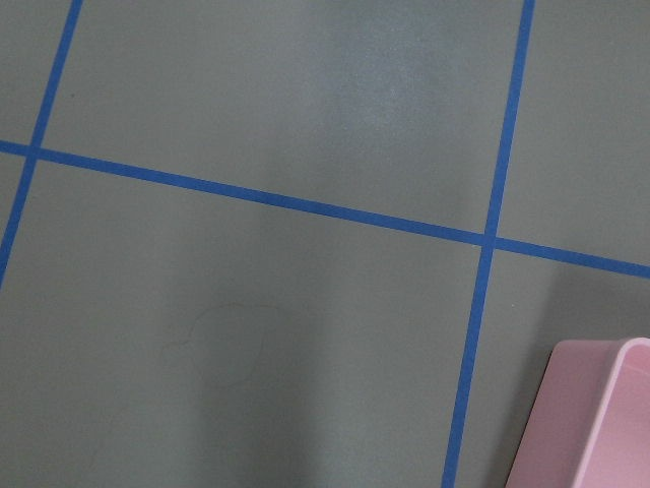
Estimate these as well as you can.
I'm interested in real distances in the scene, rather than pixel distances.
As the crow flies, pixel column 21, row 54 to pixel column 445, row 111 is 0.38 meters.
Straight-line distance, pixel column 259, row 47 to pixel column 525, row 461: 0.40 meters.
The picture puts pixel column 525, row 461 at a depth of 0.35 meters.
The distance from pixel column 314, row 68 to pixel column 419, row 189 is 0.14 meters.
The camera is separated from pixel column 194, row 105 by 0.41 meters.
